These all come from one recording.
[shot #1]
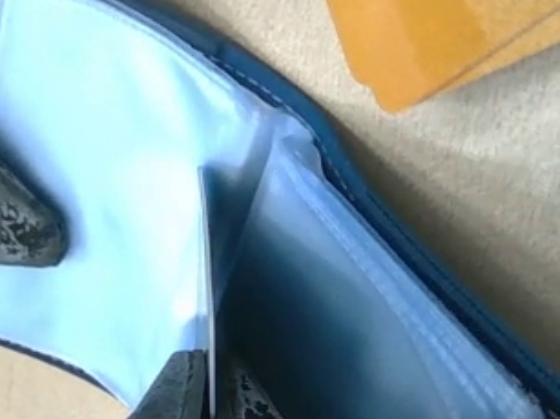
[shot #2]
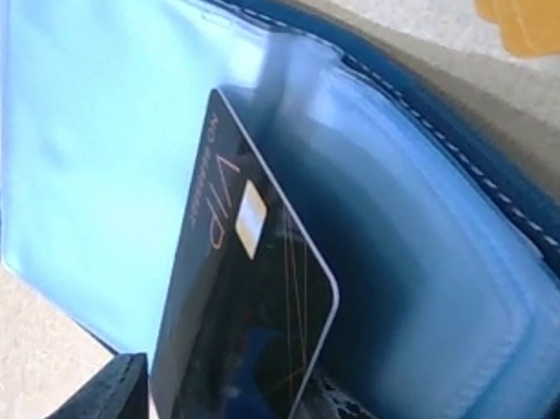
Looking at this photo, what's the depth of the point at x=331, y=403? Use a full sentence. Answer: Measured from the camera, the point at x=331, y=403 is 4.4 inches away.
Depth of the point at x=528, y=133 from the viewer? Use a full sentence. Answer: The depth at the point at x=528, y=133 is 4.9 inches.
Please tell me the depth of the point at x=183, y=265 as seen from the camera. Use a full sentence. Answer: The point at x=183, y=265 has a depth from the camera of 5.9 inches.
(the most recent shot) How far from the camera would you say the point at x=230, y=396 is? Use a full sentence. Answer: The point at x=230, y=396 is at a depth of 5.2 inches.
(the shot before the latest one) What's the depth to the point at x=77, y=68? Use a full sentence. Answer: The distance from the camera to the point at x=77, y=68 comes out to 6.0 inches.
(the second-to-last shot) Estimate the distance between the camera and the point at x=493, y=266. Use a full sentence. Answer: The point at x=493, y=266 is at a depth of 4.7 inches.
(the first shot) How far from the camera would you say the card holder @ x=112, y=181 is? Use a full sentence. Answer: From where the picture was taken, the card holder @ x=112, y=181 is about 6.3 inches away.
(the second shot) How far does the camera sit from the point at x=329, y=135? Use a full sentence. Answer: From the lens, the point at x=329, y=135 is about 5.1 inches away.
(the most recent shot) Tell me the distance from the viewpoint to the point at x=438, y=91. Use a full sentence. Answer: The range from the camera to the point at x=438, y=91 is 5.1 inches.
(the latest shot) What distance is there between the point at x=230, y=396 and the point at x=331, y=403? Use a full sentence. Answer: The direct distance between the point at x=230, y=396 and the point at x=331, y=403 works out to 1.0 inches.
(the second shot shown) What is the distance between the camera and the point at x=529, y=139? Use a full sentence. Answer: The point at x=529, y=139 appears at a camera distance of 4.9 inches.
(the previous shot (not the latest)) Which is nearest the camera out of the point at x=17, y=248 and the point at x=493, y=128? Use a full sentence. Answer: Between the point at x=17, y=248 and the point at x=493, y=128, the one more in the foreground is the point at x=493, y=128.
